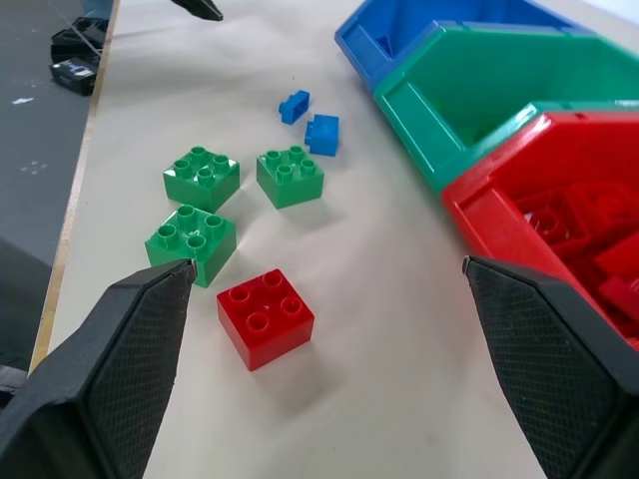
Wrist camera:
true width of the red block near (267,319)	3.5 cm.
